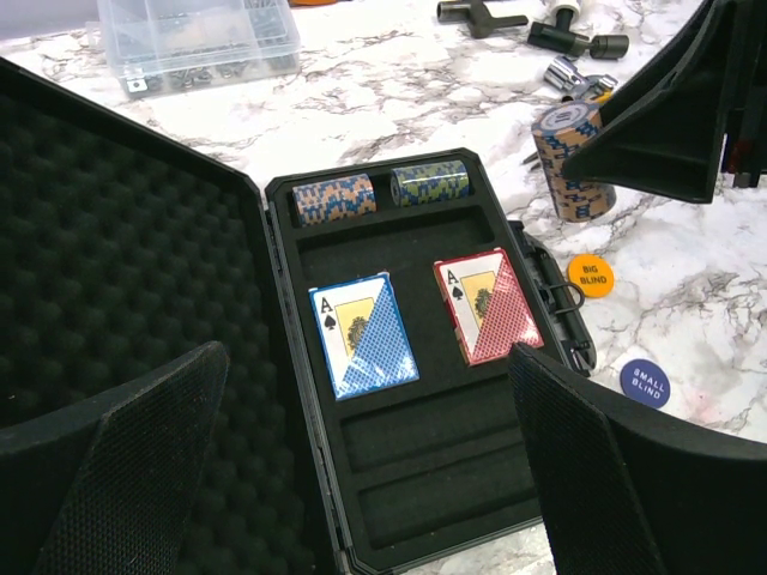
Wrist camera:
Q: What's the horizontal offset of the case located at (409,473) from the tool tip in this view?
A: 0.022 metres to the right
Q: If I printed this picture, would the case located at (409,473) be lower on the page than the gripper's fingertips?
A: yes
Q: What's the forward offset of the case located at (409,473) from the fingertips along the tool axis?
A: 0.036 metres
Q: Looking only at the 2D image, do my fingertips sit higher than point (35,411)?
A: yes
